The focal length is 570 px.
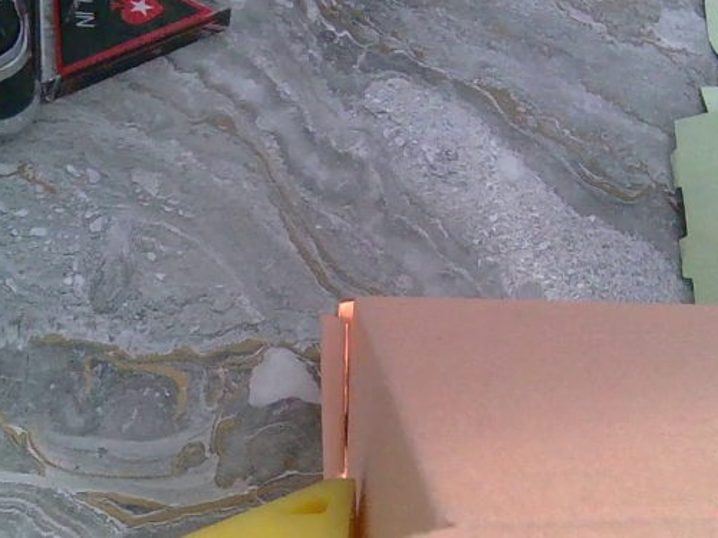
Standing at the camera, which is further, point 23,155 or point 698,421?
point 23,155

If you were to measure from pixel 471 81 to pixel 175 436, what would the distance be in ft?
0.597

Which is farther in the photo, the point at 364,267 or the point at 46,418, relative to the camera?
the point at 364,267

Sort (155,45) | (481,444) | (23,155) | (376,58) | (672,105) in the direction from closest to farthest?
(481,444), (23,155), (155,45), (376,58), (672,105)

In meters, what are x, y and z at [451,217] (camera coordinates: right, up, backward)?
(0.034, 0.019, -0.209)

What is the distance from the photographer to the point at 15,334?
149mm

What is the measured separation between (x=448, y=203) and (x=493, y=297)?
3.9cm

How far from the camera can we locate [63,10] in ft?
0.605

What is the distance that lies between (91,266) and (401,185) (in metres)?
0.108

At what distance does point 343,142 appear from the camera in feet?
0.682

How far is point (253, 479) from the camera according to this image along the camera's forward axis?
15.3 cm

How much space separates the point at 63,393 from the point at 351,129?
13.0 centimetres

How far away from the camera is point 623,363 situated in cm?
8.2

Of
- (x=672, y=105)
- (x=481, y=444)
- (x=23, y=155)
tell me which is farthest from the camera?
(x=672, y=105)

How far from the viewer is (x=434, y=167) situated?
0.216 m

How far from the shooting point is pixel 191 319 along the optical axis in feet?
0.543

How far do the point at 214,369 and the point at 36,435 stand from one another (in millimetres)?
48

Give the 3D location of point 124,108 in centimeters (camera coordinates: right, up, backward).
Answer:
(-7.7, 5.3, -18.6)

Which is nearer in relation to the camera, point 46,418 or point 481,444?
point 481,444

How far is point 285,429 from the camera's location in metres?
0.161

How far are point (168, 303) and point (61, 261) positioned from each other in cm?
3.2

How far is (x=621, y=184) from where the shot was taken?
0.244 m

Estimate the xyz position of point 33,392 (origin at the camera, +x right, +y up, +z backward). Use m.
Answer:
(-0.086, -0.032, -0.145)
